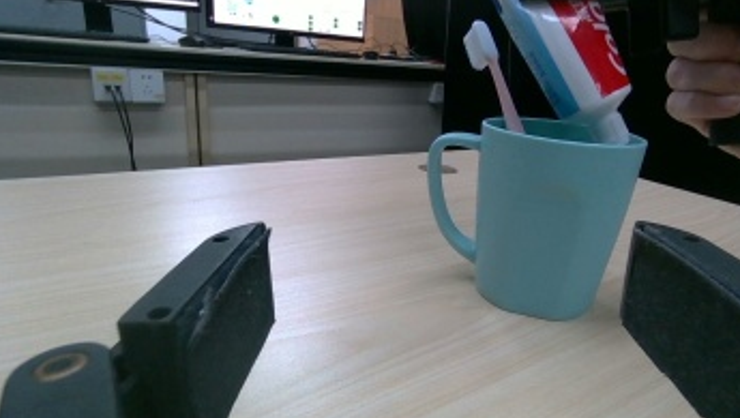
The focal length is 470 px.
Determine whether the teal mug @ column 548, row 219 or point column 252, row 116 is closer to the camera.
teal mug @ column 548, row 219
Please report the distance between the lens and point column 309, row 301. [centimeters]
25.9
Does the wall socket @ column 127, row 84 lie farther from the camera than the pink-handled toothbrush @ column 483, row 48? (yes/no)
Yes.
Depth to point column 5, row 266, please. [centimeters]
28.0
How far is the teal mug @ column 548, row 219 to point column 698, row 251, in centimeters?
15.2
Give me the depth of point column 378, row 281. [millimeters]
285
